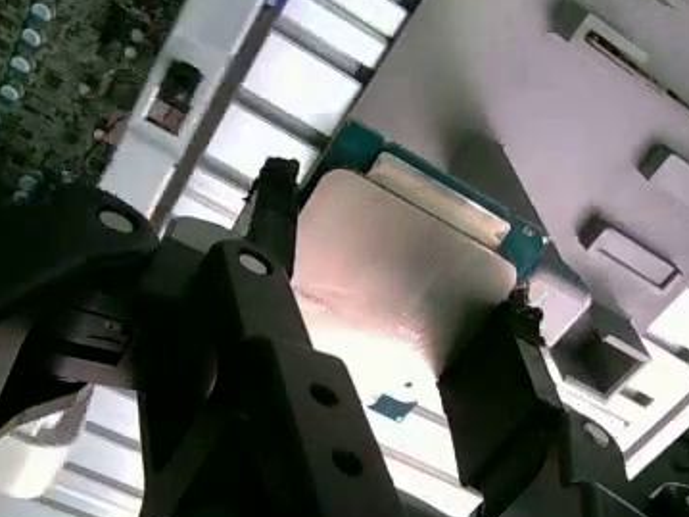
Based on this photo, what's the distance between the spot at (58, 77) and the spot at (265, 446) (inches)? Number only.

12.4

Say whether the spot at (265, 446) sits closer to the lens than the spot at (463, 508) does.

yes

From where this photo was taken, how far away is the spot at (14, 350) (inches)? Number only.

3.5

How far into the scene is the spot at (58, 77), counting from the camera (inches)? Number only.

13.8

